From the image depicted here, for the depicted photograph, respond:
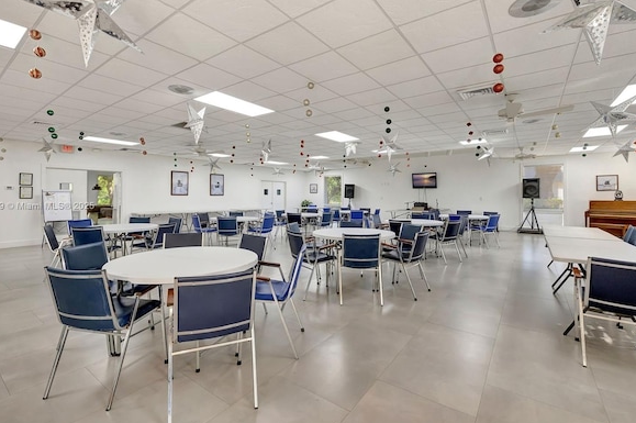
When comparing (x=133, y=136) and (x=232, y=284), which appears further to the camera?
(x=133, y=136)

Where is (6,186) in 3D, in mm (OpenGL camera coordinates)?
(-8284, 671, -7466)

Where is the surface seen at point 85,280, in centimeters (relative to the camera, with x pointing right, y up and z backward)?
(-141, -42, -174)

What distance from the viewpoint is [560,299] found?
12.9 feet

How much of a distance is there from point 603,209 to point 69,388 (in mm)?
13374

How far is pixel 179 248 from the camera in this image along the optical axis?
3.00 m

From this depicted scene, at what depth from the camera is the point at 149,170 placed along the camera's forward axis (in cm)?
1042

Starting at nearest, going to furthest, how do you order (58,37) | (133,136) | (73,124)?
(58,37) → (73,124) → (133,136)

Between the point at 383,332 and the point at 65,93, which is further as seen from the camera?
the point at 65,93

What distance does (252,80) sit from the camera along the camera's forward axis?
3.80 metres

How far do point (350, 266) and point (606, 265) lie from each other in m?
2.24

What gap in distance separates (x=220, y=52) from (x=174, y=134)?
467 centimetres

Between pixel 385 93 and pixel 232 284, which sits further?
pixel 385 93

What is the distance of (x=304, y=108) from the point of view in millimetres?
5046

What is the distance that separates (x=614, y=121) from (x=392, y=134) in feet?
12.3

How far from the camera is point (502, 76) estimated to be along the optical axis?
3790 millimetres

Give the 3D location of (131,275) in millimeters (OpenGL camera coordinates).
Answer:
(-1239, -420, -1909)

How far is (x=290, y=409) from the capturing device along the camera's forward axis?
6.08 ft

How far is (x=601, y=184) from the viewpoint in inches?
415

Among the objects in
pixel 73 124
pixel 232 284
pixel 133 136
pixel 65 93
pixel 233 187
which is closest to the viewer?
pixel 232 284

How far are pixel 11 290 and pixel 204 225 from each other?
415cm

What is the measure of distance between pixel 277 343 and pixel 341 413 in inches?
39.1

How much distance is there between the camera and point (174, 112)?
204 inches
